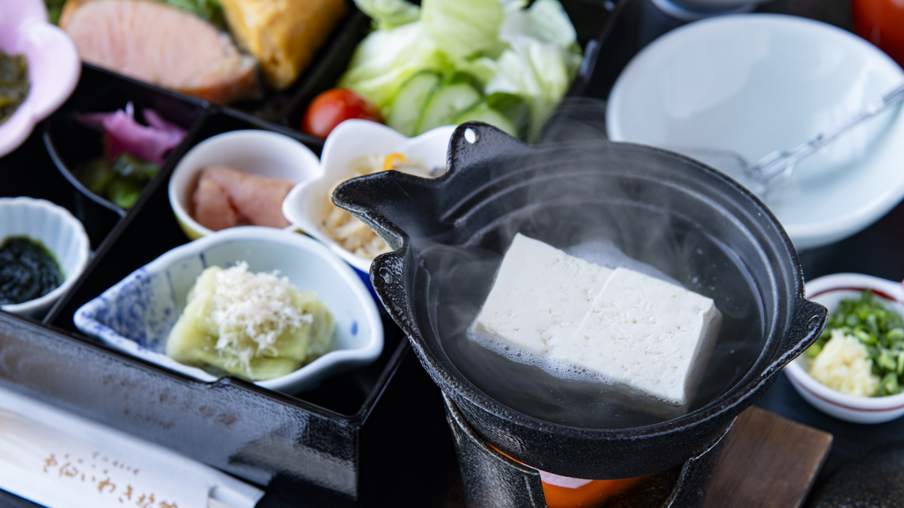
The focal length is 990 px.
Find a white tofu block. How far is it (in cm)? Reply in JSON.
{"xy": [643, 336], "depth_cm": 35.2}
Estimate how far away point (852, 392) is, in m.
0.460
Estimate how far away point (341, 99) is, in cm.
55.6
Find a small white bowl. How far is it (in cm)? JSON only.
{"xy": [264, 250], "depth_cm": 46.9}
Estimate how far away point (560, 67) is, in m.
0.576
